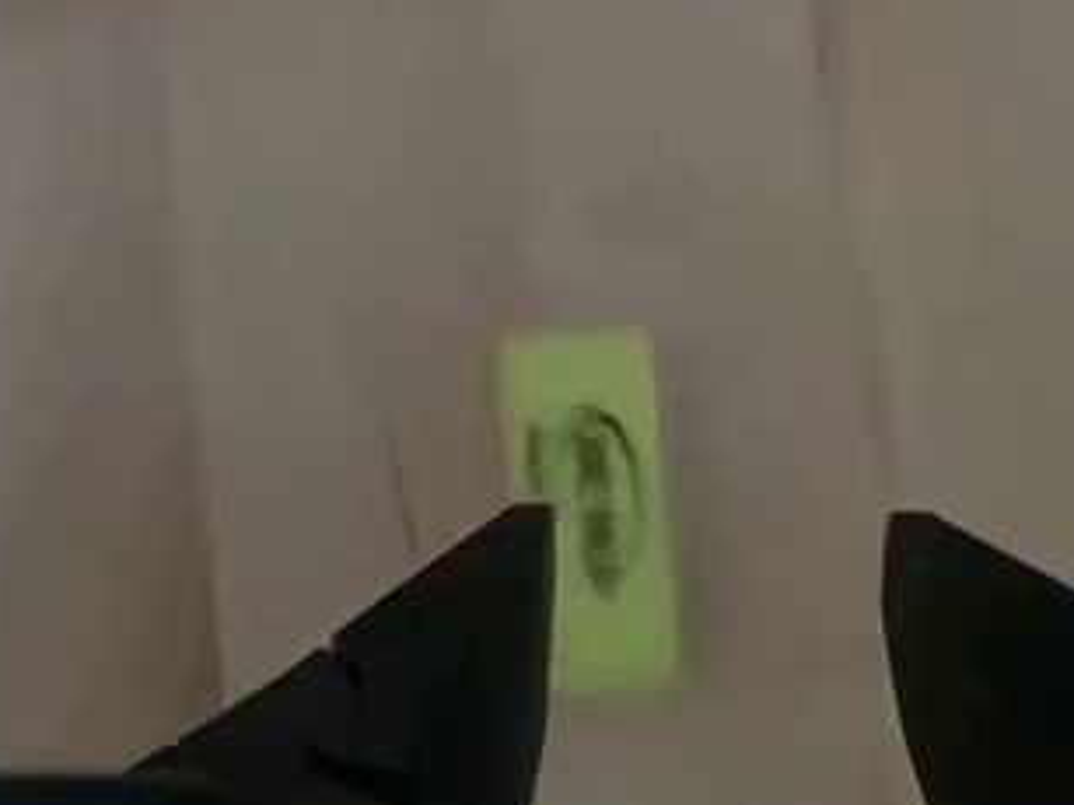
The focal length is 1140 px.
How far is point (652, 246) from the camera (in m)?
0.164
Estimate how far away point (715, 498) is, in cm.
16.5
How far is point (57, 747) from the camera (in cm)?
14.4
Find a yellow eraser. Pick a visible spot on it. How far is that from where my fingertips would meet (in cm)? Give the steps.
Where the fingertips would meet: at (738, 575), depth: about 11.0 cm
Yellow eraser: at (585, 512), depth: about 16.0 cm
Forward = object depth - fingertip depth = 16.0 - 11.0 = 5.0 cm
Right of the fingertips: about -1.7 cm
Down from the fingertips: about 0.0 cm
Straight-line distance = sqrt(forward^2 + right^2 + down^2) = sqrt(5.0^2 + (-1.7)^2 + 0.0^2) = 5.3 cm
